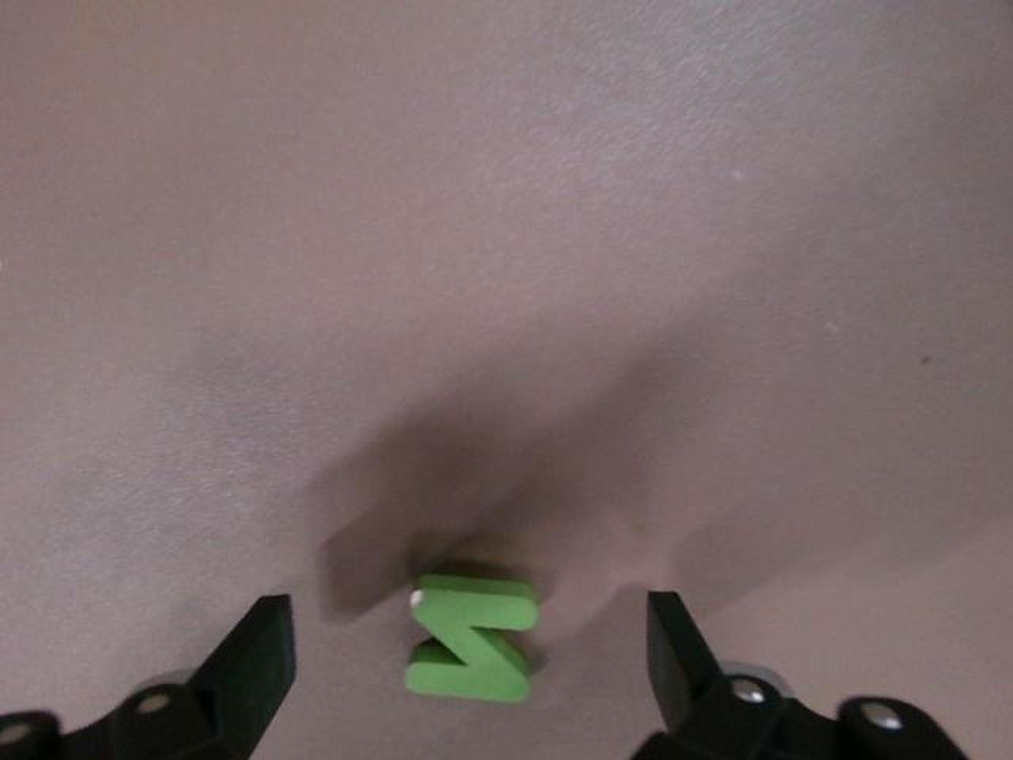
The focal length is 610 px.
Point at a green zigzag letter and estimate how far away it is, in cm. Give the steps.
Pixel: (470, 637)
Opposite edges: (464, 696), (477, 578)
Size in the image = √((477 - 464)² + (696 - 578)²) = 119 px
Real size ≈ 3.1 cm
Distance = focal length · real size / size in the image = 610 · 3.1 / 119 = 15.9 cm
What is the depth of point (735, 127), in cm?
13.7
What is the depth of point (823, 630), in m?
0.157
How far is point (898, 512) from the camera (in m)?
0.151
